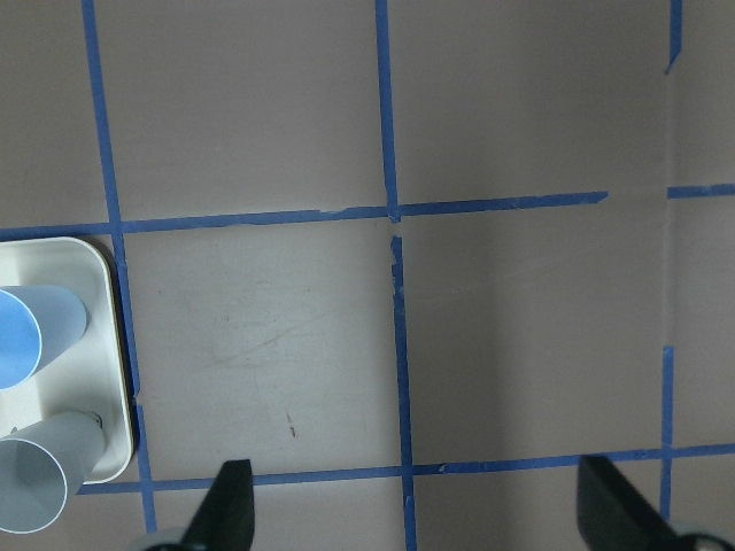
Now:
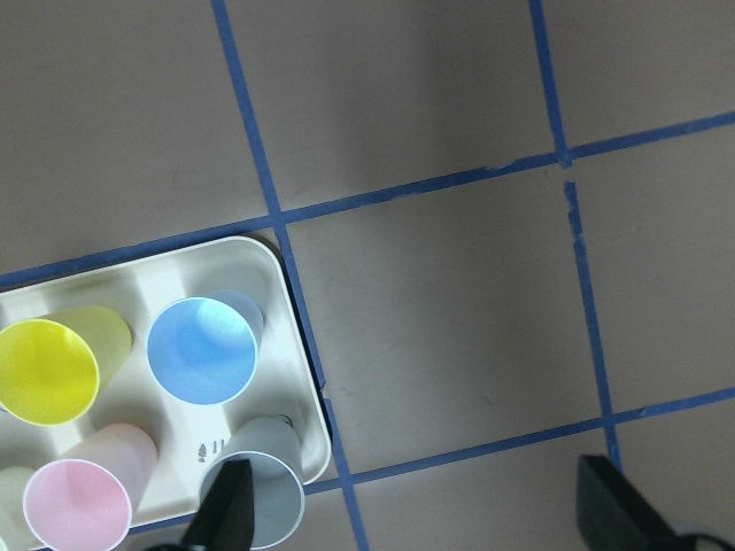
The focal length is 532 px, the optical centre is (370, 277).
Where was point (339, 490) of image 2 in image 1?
[139, 494]
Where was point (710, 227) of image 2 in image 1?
[525, 303]
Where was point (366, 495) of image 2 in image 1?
[164, 503]
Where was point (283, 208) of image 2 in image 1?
[123, 218]
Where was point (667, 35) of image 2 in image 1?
[503, 119]
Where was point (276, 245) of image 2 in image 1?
[111, 251]
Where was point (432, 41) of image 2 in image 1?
[282, 89]
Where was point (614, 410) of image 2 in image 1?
[414, 462]
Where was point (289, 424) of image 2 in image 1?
[99, 423]
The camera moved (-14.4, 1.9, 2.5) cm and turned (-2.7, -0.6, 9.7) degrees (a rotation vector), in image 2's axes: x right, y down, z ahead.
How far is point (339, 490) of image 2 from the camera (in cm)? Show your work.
In image 1: (139, 494)
Lens distortion: small
Corrected for the turn = (139, 494) rotated by (2.7, 0.6, -9.7) degrees = (187, 499)
Shift in x = 187 − 339 = -152 px
Pixels from centre = 187 − 370 = -183 px
Depth = (focal length × move right − pixels from centre × move ahead) / shift = (532 × (-14.4) − (-183) × 2.5) / (-152) = (-7660.8 − (-457.5)) / (-152) = -7203.3 / (-152) = 47.4 cm
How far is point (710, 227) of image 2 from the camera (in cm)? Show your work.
In image 1: (525, 303)
Lens distortion: small
Corrected for the turn = (525, 303) rotated by (2.7, 0.6, -9.7) degrees = (531, 251)
Shift in x = 531 − 710 = -179 px
Pixels from centre = 531 − 370 = 161 px
Depth = (focal length × move right − pixels from centre × move ahead) / shift = (532 × (-14.4) − 161 × 2.5) / (-179) = (-7660.8 − 402.5) / (-179) = -8063.3 / (-179) = 45.0 cm
